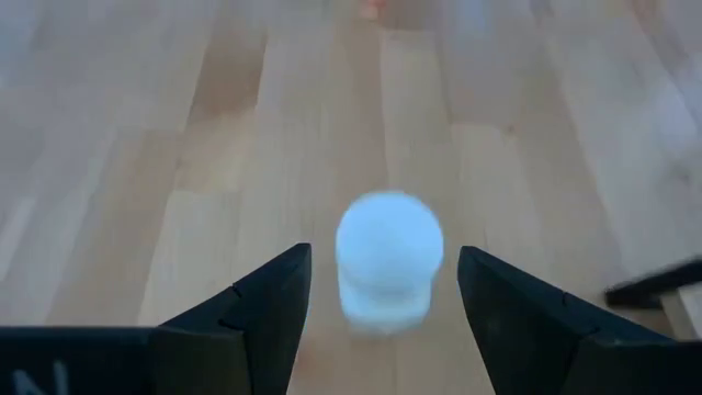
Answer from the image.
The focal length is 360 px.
### Estimate how much forward motion is left before the fingertips draw level with the white bottle at pixel (388, 259). (in mm)
10

